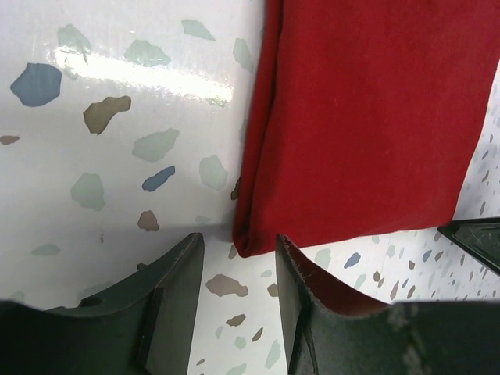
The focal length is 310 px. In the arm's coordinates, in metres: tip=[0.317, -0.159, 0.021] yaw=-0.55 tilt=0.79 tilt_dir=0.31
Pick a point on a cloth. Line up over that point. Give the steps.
Cloth: pixel (369, 108)
Spot straight below the gripper: (223, 230)
Gap right in the image ≈ 0.093 m
Gap up in the image ≈ 0.062 m
Image right, in the arm's axes = (cos(yaw), sin(yaw)) = (cos(-0.55), sin(-0.55)) = (0.853, -0.523)
Image up, in the arm's axes = (-sin(yaw), cos(yaw)) = (0.523, 0.853)
Move = gap right × image right + gap up × image up = 0.093 × (0.853, -0.523) + 0.062 × (0.523, 0.853) = (0.112, 0.004) m
Goal = tip + move = (0.317, -0.159) + (0.112, 0.004) = (0.429, -0.155) m
Length of the move = √(0.112² + 0.004²) = 0.112 m
Lined up to begin with (within 0.02 m)? 0.112 ≥ 0.02, so no
